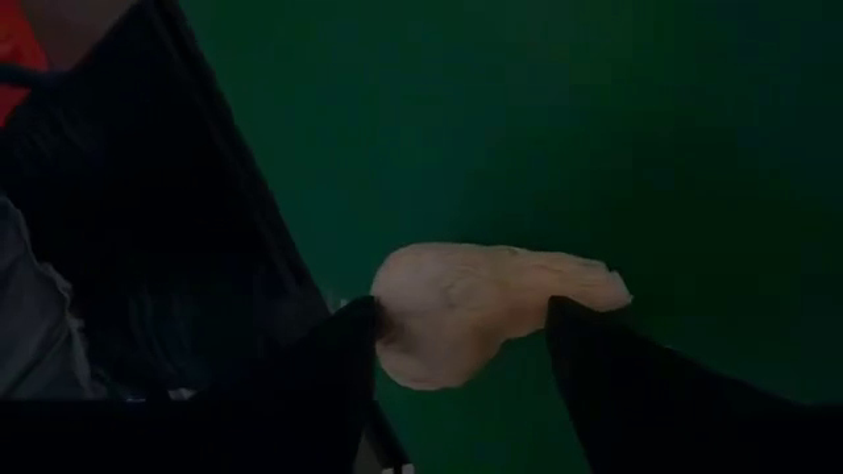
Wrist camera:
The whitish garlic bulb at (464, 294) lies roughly 0.005 meters from the fingertips.
